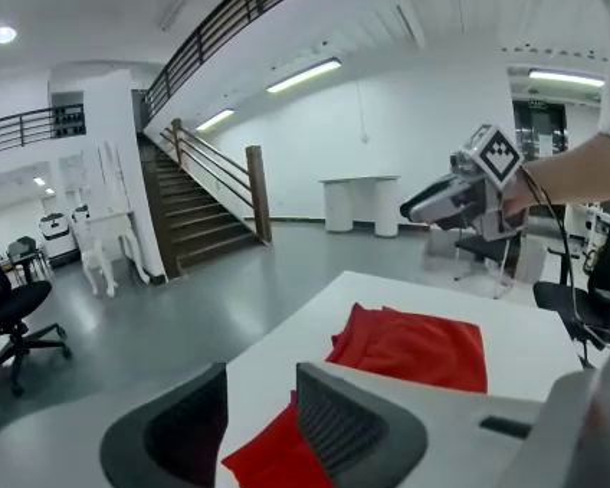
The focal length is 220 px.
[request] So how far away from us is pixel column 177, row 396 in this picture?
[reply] 0.06m from the camera.
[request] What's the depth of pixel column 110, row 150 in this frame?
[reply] I'd say 1.66m.
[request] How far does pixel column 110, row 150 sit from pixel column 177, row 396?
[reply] The distance is about 2.78m.
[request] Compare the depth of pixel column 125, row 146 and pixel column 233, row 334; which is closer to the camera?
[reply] Pixel column 233, row 334, by the look of it.
